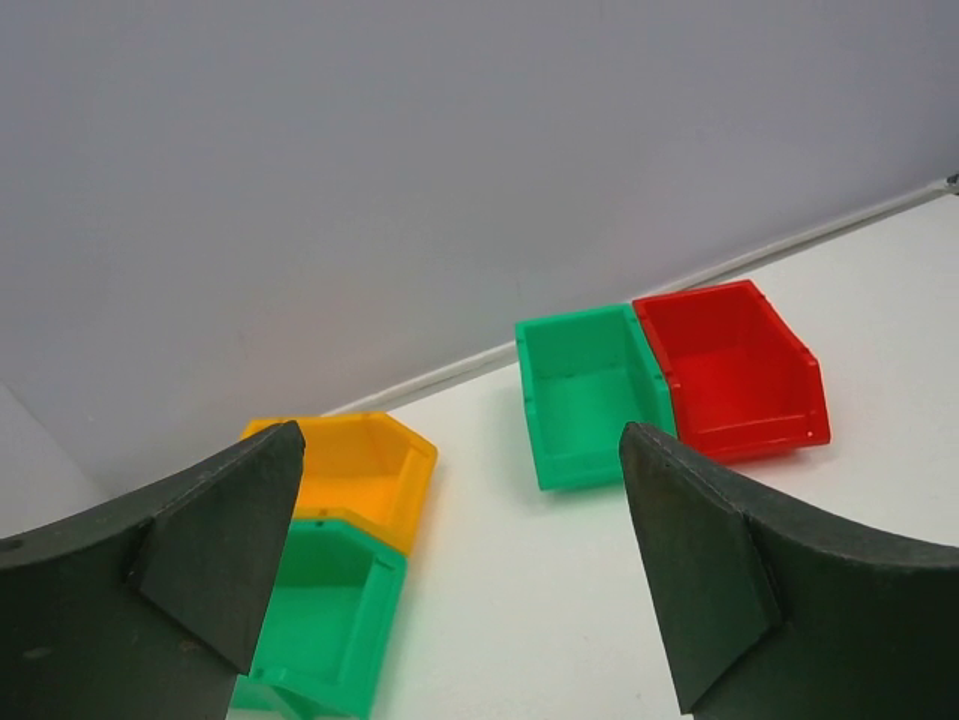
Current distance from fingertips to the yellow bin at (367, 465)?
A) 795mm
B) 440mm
B)
